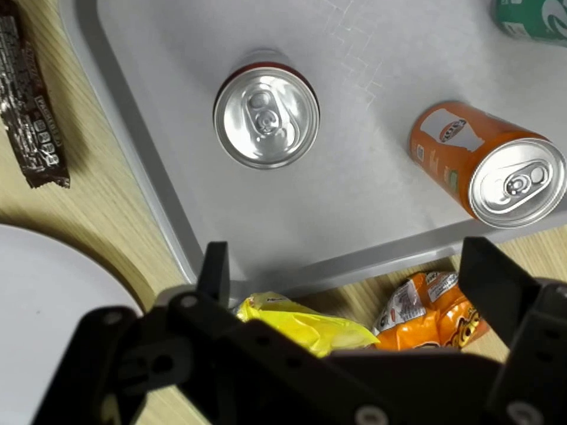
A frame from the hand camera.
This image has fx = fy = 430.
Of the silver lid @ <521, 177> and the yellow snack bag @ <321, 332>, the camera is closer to the silver lid.
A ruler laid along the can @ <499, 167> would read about 0.110 meters.
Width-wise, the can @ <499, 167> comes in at 0.057 meters.
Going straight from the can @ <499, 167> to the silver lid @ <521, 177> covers 0.014 meters.
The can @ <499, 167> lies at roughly 0.234 meters from the camera.
